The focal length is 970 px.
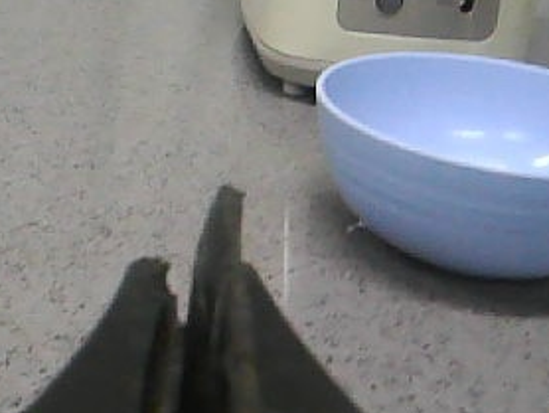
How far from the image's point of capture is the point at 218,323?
0.354 feet

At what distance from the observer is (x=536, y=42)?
0.715 m

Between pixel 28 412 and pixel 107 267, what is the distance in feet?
0.856

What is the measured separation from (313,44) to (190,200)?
0.146 meters

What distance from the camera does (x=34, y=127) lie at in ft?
1.498

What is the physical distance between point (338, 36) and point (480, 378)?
0.792 ft

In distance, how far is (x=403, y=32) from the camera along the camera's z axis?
0.505m

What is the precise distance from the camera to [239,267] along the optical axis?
0.119 meters

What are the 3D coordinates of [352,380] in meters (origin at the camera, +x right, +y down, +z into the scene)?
(0.023, 0.051, 0.300)

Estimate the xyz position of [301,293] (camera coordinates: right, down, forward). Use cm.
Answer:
(0.9, 3.0, 34.4)

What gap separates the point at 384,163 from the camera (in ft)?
1.092

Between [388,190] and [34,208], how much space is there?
140 mm

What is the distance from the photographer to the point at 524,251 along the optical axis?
33.6 centimetres

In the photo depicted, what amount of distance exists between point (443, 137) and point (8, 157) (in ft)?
0.631

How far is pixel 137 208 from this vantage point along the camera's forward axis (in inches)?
15.33

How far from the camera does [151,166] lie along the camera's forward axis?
42.8cm

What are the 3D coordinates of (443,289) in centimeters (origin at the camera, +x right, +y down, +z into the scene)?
(6.0, 2.9, 36.0)
